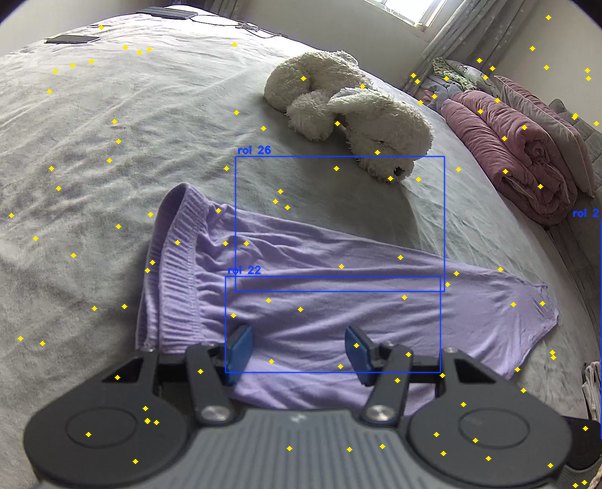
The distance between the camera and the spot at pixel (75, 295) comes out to 12.7 centimeters.
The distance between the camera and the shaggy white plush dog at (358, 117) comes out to 32.5 centimeters.
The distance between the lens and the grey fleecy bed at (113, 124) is 22.4 centimeters.
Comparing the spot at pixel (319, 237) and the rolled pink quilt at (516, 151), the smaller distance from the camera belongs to the spot at pixel (319, 237).
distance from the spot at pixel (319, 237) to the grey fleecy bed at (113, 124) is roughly 24.8 centimeters
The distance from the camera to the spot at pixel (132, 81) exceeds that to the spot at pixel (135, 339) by 17.0 centimeters.
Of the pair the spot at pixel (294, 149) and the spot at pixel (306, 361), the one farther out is the spot at pixel (294, 149).
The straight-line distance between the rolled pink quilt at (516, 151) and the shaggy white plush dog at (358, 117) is 80.3 centimeters.
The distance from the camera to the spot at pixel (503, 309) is 31.7 centimeters.
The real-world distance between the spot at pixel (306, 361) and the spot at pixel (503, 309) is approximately 32.6 centimeters.
